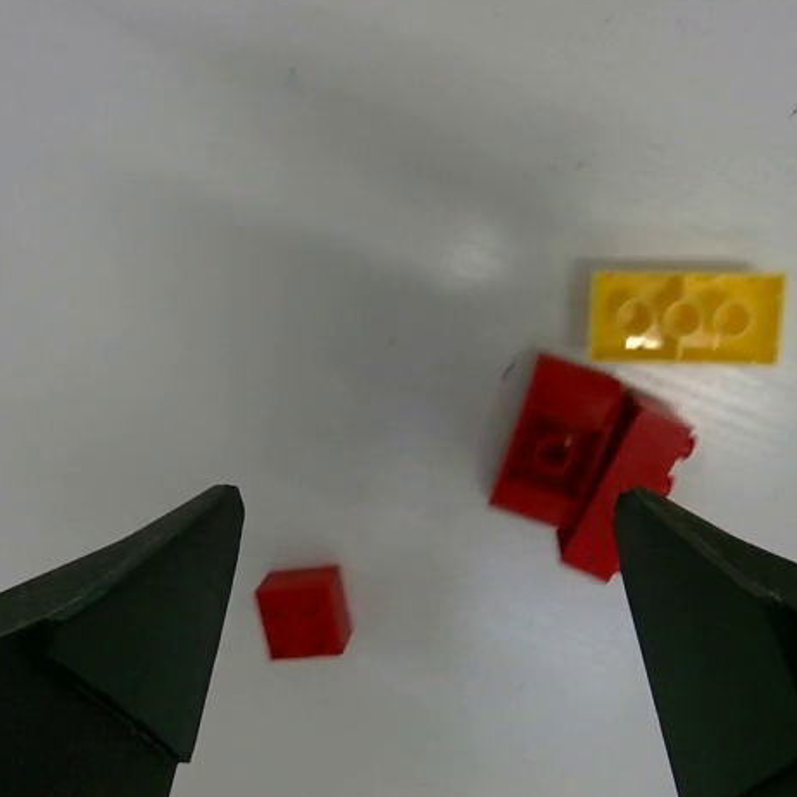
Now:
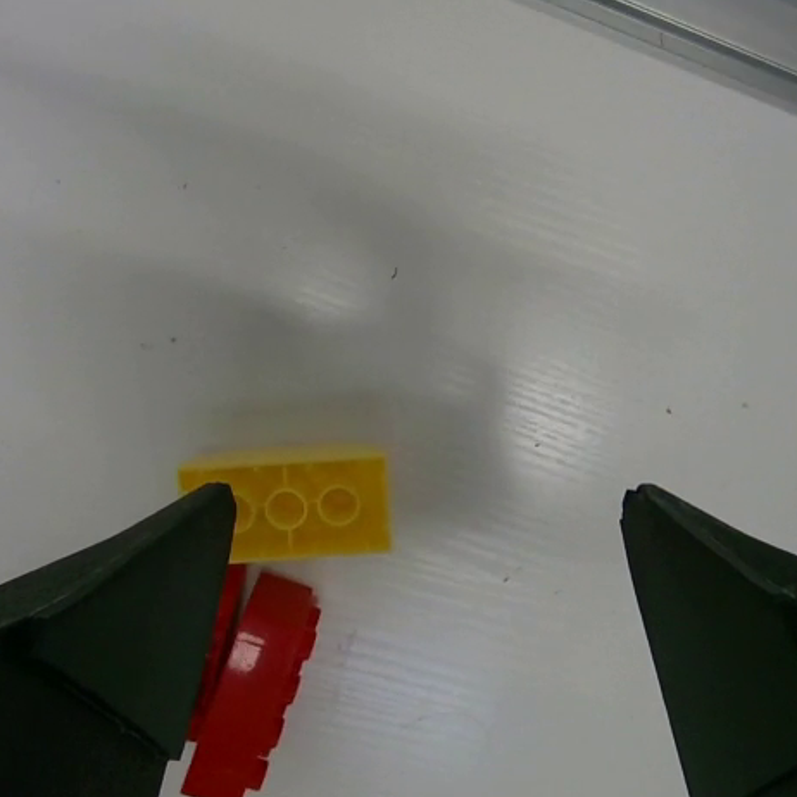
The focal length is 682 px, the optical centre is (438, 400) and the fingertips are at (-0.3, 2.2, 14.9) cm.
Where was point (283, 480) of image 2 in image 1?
[684, 292]
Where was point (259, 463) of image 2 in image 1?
[666, 274]
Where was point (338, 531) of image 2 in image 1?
[728, 343]
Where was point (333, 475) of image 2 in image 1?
[732, 291]
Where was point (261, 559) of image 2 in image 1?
[652, 366]
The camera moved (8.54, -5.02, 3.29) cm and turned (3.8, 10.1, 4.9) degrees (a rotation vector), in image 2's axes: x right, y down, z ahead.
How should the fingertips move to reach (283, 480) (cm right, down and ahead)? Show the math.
Same point in image 1: (684, 292)
Lens distortion: small
Without the rotation = (684, 292) rotated by (-3.8, -10.1, -4.9) degrees = (546, 327)
Shift in x = 546 - 283 = 263 px
Pixels from centre = 546 - 438 = 108 px
Depth = (focal length * move right - pixels from centre * move ahead) / shift = (682 * 8.54 - 108 * 3.29) / 263 = (5824.28 - 355.32) / 263 = 5468.96 / 263 = 20.8 cm
Right of the camera = (x - centre x) * depth / focal length = (283 - 438) * 20.8 / 682 = -4.7 cm
Down from the camera = (y - centre y) * depth / focal length = (480 - 400) * 20.8 / 682 = 2.4 cm
From the fingertips = (right, down, depth) - fingertips = (-4.7, 2.4, 20.8) - (-0.3, 2.2, 14.9) = (-4.4, 0.2, 5.9) cm
Between the fingers? no
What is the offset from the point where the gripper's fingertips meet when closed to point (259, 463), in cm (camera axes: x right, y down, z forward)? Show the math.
Same point in image 1: (666, 274)
Lens distortion: small
Without the rotation = (666, 274) rotated by (-3.8, -10.1, -4.9) degrees = (528, 311)
Shift in x = 528 - 259 = 269 px
Pixels from centre = 528 - 438 = 90 px
Depth = (focal length * move right - pixels from centre * move ahead) / shift = (682 * 8.54 - 90 * 3.29) / 269 = (5824.28 - 296.1) / 269 = 5528.18 / 269 = 20.6 cm
Right of the camera = (x - centre x) * depth / focal length = (259 - 438) * 20.6 / 682 = -5.4 cm
Down from the camera = (y - centre y) * depth / focal length = (463 - 400) * 20.6 / 682 = 1.9 cm
From the fingertips = (right, down, depth) - fingertips = (-5.4, 1.9, 20.6) - (-0.3, 2.2, 14.9) = (-5.1, -0.3, 5.7) cm
Between the fingers? no
